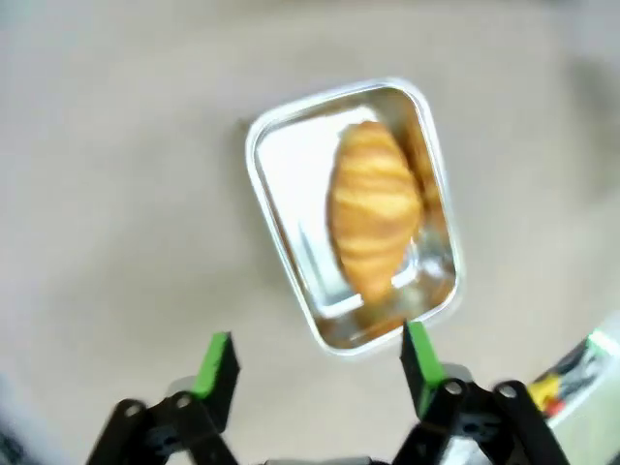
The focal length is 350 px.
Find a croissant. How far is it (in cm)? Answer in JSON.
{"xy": [373, 202], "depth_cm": 24.1}
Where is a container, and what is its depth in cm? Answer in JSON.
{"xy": [292, 144], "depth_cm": 26.1}
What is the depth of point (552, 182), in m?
0.342
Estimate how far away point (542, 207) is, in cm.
34.5
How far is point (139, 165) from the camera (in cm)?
23.9
